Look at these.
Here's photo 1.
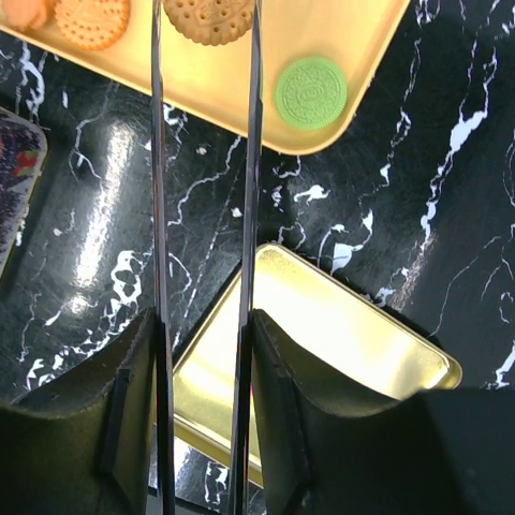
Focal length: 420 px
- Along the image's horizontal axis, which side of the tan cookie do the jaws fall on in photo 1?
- right
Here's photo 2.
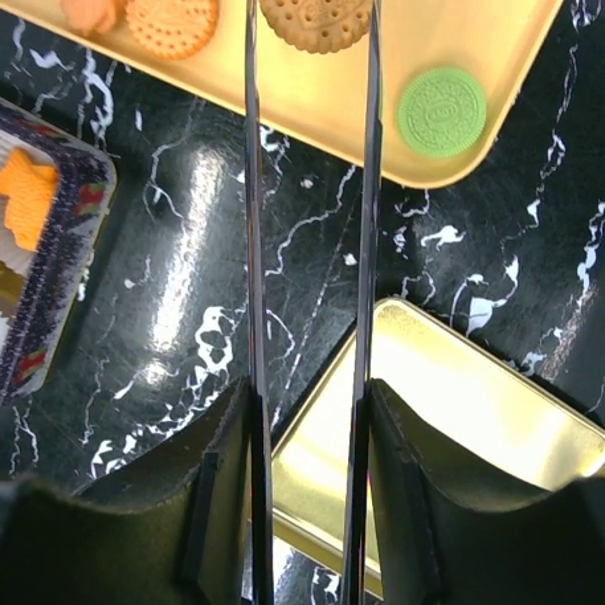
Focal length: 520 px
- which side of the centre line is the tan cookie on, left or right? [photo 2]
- left
